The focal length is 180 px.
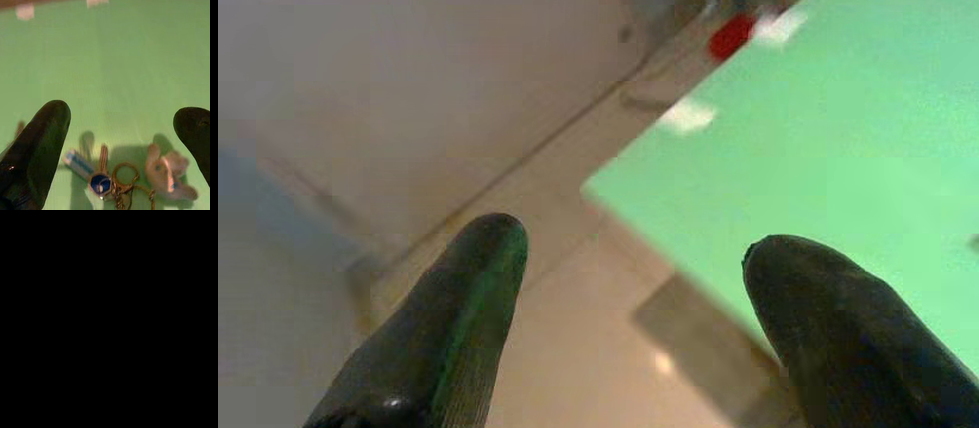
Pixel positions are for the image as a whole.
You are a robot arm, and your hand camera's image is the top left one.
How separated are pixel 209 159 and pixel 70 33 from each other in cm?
24.9

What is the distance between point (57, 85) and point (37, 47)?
0.084 meters

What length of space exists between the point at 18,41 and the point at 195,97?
0.253 m

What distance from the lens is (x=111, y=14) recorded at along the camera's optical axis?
27.9 centimetres

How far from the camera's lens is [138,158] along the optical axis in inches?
6.14

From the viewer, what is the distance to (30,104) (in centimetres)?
20.0

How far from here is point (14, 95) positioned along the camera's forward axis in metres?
0.210

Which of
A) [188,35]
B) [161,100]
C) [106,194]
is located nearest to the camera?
[106,194]

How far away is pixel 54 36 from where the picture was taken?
26.3 centimetres

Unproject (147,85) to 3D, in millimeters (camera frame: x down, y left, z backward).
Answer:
(-21, -47, -196)

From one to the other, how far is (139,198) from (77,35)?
22.4cm

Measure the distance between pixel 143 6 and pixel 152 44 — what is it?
93 millimetres

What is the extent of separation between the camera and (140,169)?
0.498 feet

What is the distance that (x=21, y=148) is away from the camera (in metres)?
0.064

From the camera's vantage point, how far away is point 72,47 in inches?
9.64

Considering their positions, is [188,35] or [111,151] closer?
[111,151]

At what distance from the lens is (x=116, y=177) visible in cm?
15.0

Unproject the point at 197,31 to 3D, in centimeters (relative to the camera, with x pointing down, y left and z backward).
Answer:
(-10.2, -12.8, -23.8)

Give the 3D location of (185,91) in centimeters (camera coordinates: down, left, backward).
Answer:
(-1.5, -8.6, -18.6)

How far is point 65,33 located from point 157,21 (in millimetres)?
137

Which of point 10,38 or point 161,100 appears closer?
point 161,100

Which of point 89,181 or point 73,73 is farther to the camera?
point 73,73

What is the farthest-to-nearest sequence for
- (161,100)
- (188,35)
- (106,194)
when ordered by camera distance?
(188,35) → (161,100) → (106,194)
